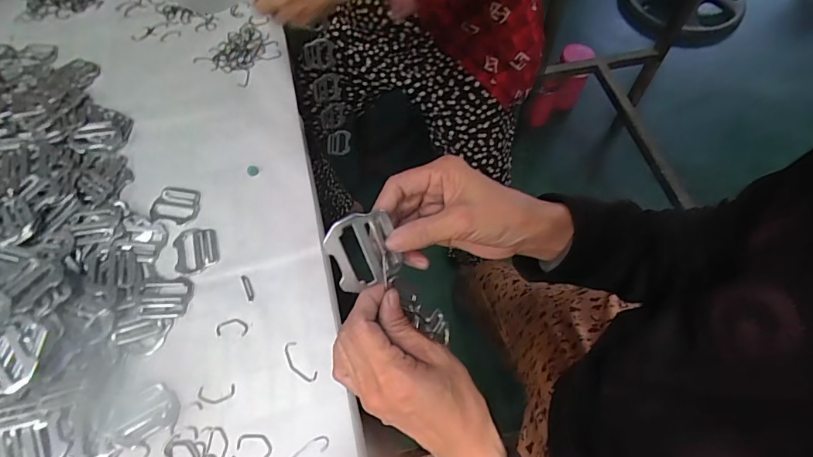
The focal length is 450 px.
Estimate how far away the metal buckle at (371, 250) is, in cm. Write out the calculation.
Opposite edges: (350, 214), (372, 285)
Physical size ≈ 5.1 cm
Size in the image = sqrt((372 - 350)^2 + (285 - 214)^2) = 74 px
Depth = focal length * physical size / size in the image = 450 * 5.1 / 74 = 31.0 cm
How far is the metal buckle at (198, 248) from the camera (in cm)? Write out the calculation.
Opposite edges: (172, 245), (218, 245)
Physical size ≈ 5.3 cm
Size in the image = 218 - 172 = 46 px
Depth = focal length * physical size / size in the image = 450 * 5.3 / 46 = 51.8 cm
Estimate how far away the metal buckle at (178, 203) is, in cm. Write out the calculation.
Opposite edges: (149, 209), (199, 208)
Physical size ≈ 6.1 cm
Size in the image = sqrt((199 - 149)^2 + (209 - 208)^2) = 50 px
Depth = focal length * physical size / size in the image = 450 * 6.1 / 50 = 54.9 cm
